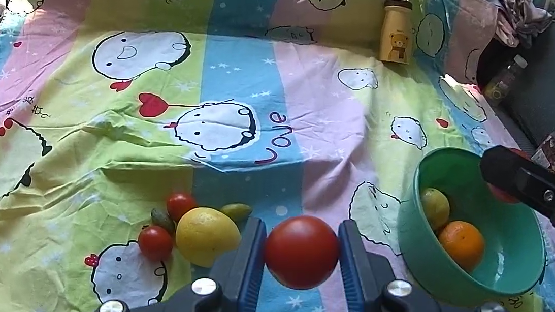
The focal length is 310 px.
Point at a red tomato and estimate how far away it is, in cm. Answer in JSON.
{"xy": [300, 248], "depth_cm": 10.6}
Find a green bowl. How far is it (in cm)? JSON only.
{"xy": [512, 266], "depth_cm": 32.0}
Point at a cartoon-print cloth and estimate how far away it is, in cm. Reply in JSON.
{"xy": [159, 55], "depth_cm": 43.0}
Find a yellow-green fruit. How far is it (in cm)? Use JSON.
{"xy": [207, 234], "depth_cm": 23.9}
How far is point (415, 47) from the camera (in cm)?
69.3
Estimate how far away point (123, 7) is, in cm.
46.2
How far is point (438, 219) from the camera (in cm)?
32.5
